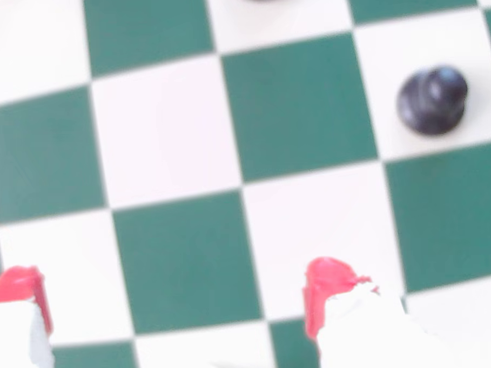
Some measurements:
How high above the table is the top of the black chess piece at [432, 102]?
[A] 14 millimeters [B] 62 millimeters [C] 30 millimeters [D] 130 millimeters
C
